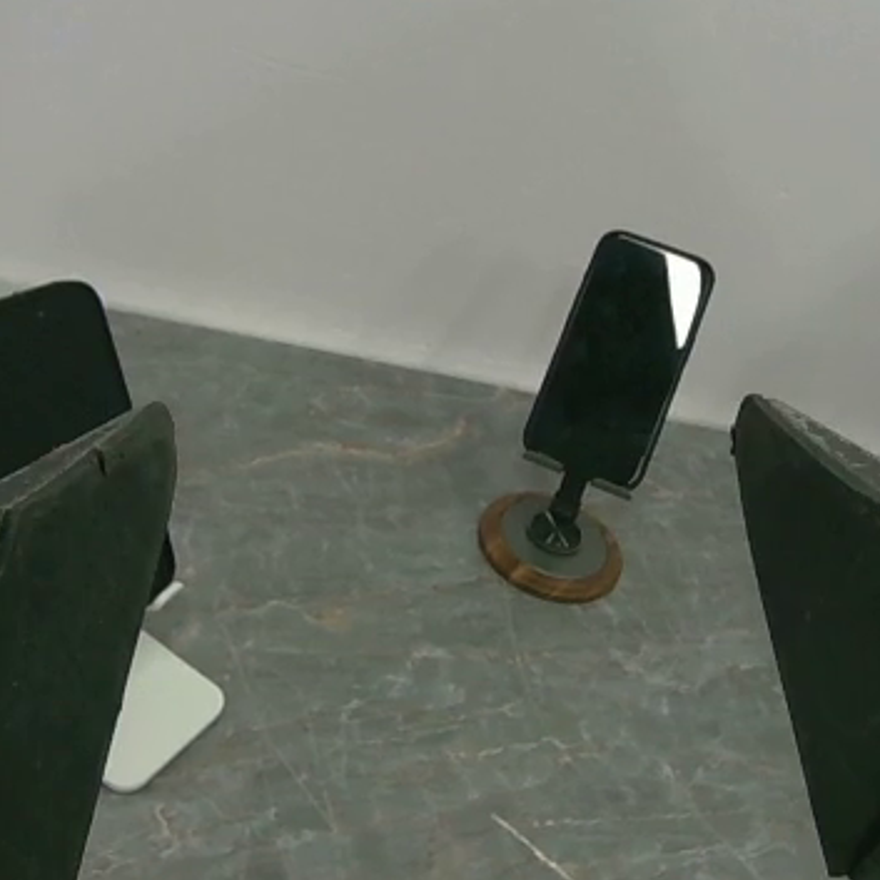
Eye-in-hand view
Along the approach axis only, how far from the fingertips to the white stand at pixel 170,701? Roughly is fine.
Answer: 6 cm.
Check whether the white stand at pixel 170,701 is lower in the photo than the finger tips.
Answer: Yes.
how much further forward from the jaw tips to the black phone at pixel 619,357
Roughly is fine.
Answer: 27 cm.
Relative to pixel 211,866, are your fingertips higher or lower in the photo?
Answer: Higher.
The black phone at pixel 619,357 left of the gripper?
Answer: No.
